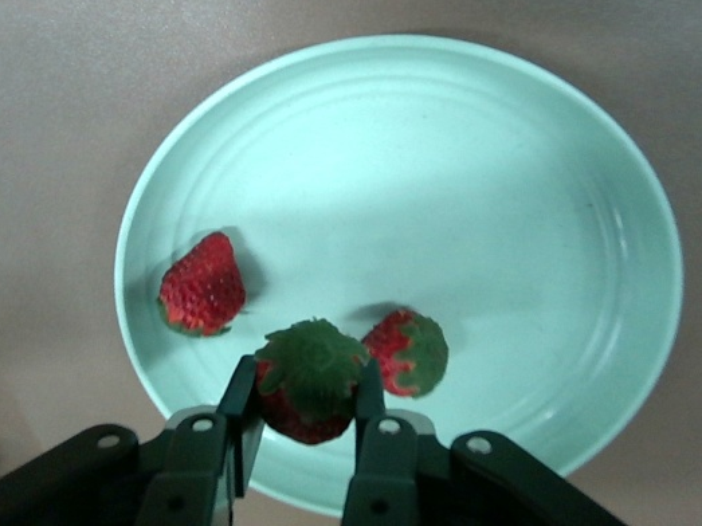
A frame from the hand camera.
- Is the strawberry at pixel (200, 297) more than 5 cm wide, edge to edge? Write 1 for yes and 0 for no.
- 0
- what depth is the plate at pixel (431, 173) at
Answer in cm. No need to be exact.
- In this image, the depth of the plate at pixel (431, 173) is roughly 19 cm.
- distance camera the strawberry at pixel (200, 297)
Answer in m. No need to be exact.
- The estimated depth of the strawberry at pixel (200, 297) from the camera is 0.18 m.
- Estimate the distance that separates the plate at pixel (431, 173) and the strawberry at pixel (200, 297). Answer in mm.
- Straight-line distance, the plate at pixel (431, 173) to the strawberry at pixel (200, 297): 93 mm.
